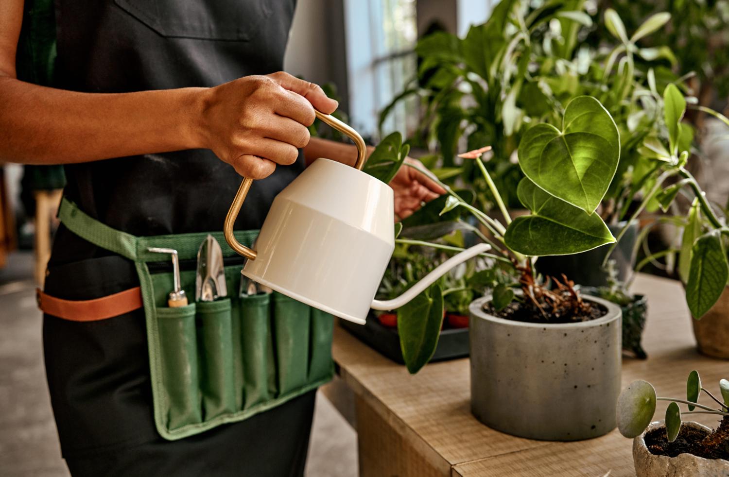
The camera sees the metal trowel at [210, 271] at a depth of 114.8 centimeters.
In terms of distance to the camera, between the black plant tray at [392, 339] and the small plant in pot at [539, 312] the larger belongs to the black plant tray.
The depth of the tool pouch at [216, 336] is 117.0 centimeters.
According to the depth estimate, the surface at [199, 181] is 116.2 centimeters from the camera.
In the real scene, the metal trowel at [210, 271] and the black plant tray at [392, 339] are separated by 28.4 centimeters, point to point.
